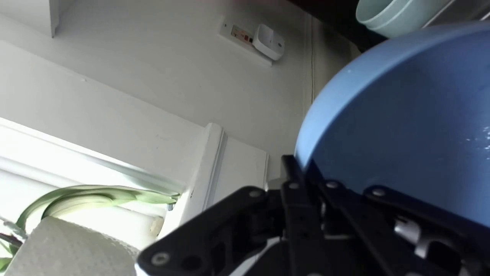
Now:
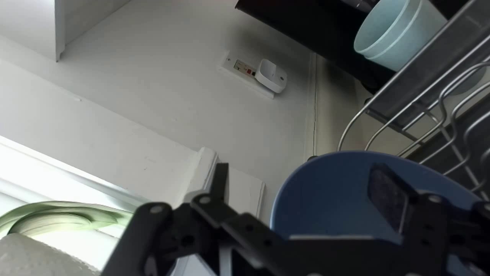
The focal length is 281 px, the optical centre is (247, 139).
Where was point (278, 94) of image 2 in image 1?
[276, 61]
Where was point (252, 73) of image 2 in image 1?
[250, 40]
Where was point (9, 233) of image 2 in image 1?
[43, 217]
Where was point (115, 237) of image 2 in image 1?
[132, 211]
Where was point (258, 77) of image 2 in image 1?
[256, 44]
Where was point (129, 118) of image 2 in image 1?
[134, 95]
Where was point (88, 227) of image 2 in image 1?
[109, 204]
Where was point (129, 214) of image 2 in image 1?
[147, 192]
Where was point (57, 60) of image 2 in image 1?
[53, 36]
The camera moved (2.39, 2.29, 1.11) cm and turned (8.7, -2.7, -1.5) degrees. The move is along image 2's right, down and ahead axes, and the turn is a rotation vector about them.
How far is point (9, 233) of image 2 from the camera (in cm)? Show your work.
In image 1: (43, 217)
Lens distortion: small
Without the rotation = (43, 217) rotated by (-8.7, 2.7, 1.5) degrees = (50, 256)
Parallax in x = 50 - 9 = 41 px
Pixels from centre = 50 - 247 = -197 px
Depth = (focal length * move right - pixels from centre * move ahead) / parallax = (281 * 2.39 - (-197) * 1.11) / 41 = (671.59 - (-218.67)) / 41 = 890.26 / 41 = 21.7 cm
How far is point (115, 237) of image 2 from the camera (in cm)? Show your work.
In image 1: (132, 211)
Lens distortion: small
Without the rotation = (132, 211) rotated by (-8.7, 2.7, 1.5) degrees = (139, 254)
Parallax in x = 139 - 115 = 24 px
Pixels from centre = 139 - 247 = -108 px
Depth = (focal length * move right - pixels from centre * move ahead) / parallax = (281 * 2.39 - (-108) * 1.11) / 24 = (671.59 - (-119.88)) / 24 = 791.47 / 24 = 33.0 cm
